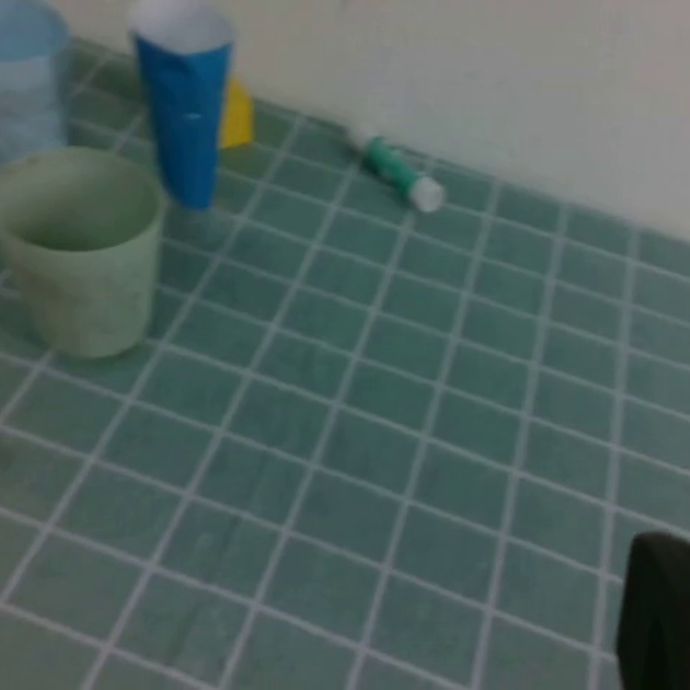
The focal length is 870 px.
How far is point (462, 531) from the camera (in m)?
0.42
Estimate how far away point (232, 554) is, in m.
0.39
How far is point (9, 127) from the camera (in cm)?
51.0
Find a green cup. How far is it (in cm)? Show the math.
Pixel: (74, 214)
Edges: (48, 152), (138, 341)
Apparent size = sqrt((138 - 48)**2 + (341 - 152)**2) = 209 px
Actual size ~ 10.4 cm
Distance = focal length * actual size / apparent size = 870 * 10.4 / 209 = 43.3 cm
